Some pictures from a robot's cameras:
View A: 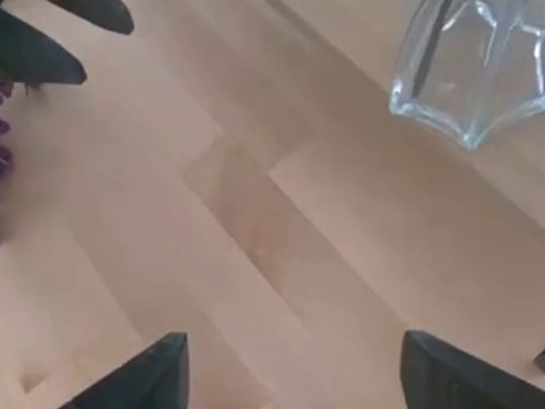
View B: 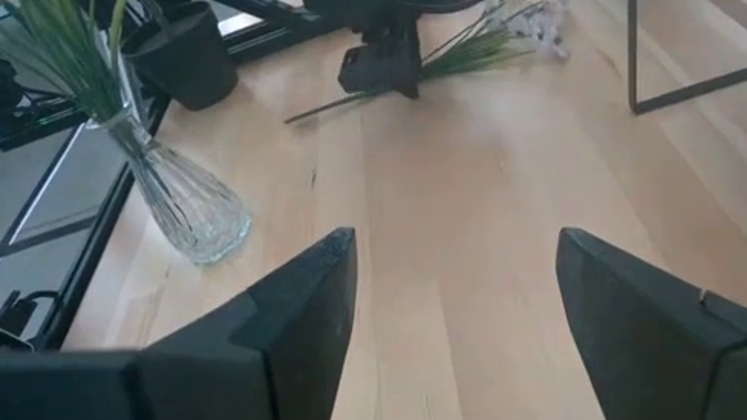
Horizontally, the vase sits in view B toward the left.
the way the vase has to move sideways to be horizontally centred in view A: left.
